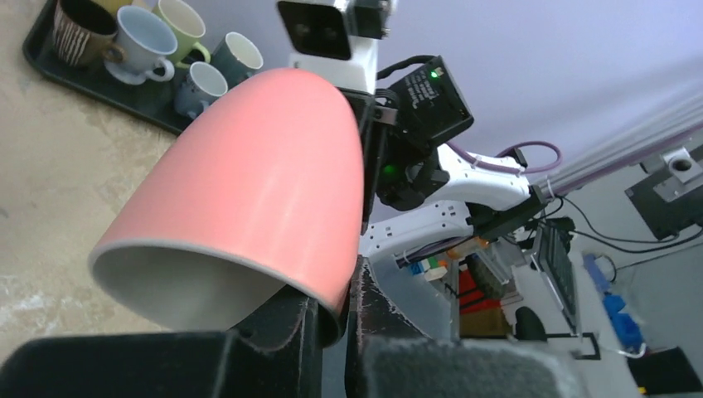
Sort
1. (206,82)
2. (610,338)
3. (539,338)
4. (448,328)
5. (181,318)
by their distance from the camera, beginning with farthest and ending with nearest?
(610,338) → (539,338) → (448,328) → (206,82) → (181,318)

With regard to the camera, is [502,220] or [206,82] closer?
[502,220]

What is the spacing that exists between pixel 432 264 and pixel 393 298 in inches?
7.94

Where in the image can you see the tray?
(50, 62)

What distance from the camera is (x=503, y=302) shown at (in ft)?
8.799

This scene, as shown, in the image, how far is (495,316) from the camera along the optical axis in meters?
2.601

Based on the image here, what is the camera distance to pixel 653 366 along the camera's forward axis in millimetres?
2092

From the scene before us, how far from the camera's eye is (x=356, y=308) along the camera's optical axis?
0.088 metres

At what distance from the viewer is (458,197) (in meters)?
0.451

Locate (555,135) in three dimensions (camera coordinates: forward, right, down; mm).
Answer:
(723, 405, -136)

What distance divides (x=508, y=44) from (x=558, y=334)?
2.352 meters

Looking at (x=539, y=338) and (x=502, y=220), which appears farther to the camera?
(x=539, y=338)

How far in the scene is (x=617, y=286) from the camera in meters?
2.621

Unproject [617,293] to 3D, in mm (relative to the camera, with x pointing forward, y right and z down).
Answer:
(2593, 1915, 676)

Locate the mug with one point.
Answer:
[265, 174]

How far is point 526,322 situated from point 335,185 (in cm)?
236.7

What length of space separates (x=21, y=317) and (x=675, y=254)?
135.60 inches

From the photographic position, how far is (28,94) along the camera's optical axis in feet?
1.537

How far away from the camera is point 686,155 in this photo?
60.4cm
